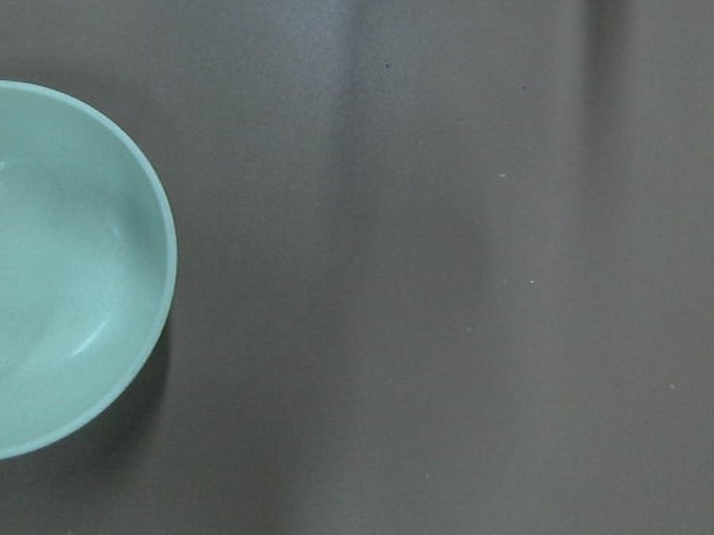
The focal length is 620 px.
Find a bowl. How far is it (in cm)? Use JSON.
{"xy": [46, 233], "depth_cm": 27.2}
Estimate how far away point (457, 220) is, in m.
0.30
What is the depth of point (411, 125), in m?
0.30
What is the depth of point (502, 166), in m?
0.30
